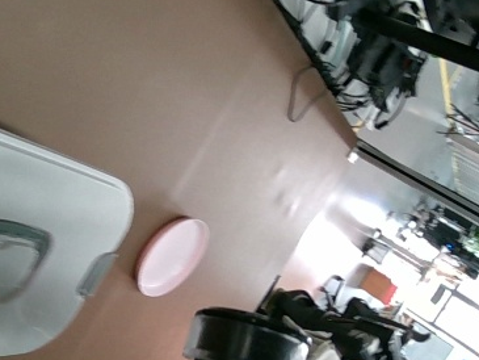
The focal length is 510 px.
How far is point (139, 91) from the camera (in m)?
0.737
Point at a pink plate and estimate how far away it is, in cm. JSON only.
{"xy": [175, 250], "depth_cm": 103.5}
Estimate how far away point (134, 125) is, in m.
0.767
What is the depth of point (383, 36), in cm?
113.0
